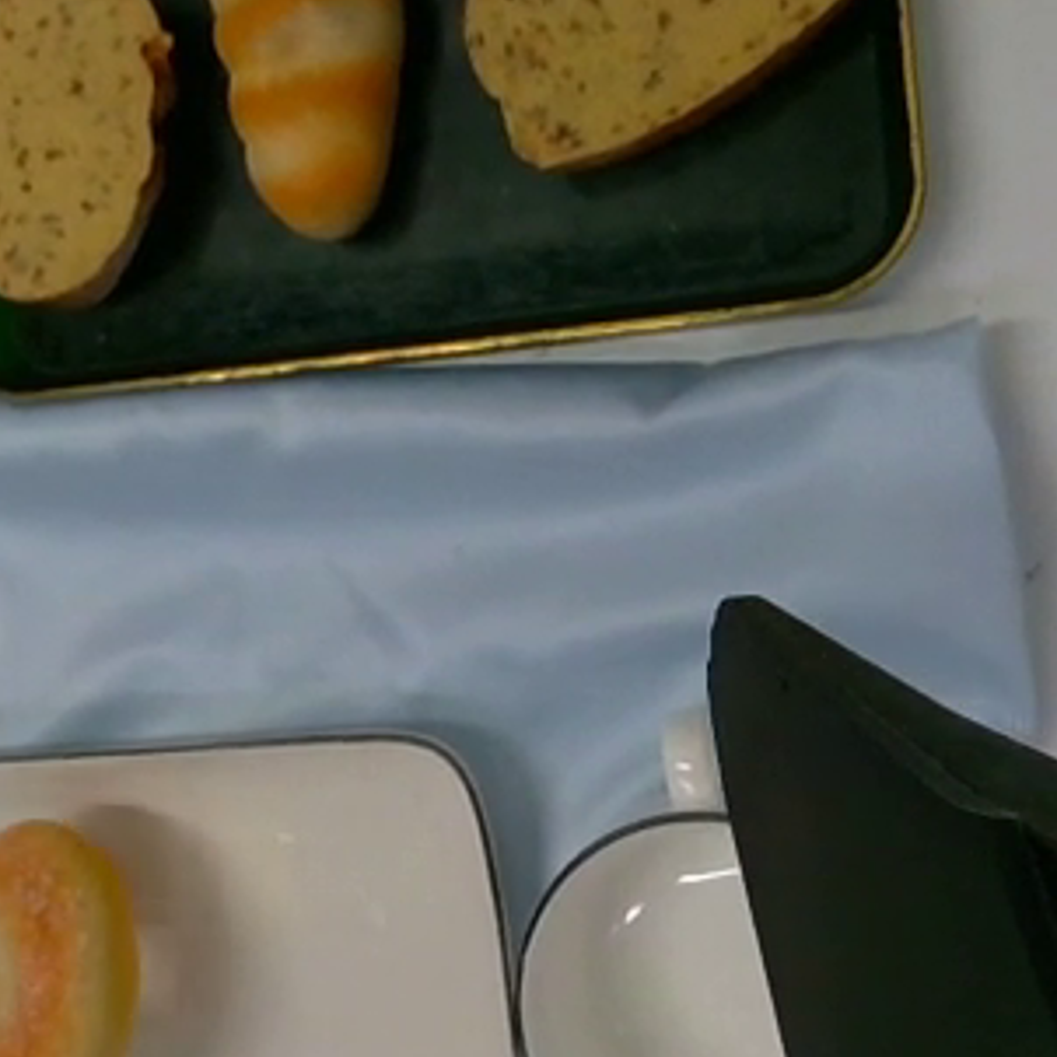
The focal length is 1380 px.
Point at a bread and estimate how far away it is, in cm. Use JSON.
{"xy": [26, 988], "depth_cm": 39.9}
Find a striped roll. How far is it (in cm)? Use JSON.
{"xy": [299, 19], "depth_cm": 39.7}
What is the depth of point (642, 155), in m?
0.388
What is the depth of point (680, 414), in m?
0.366
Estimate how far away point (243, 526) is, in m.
0.436
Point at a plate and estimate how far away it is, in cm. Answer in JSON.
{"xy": [309, 1016], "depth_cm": 41.4}
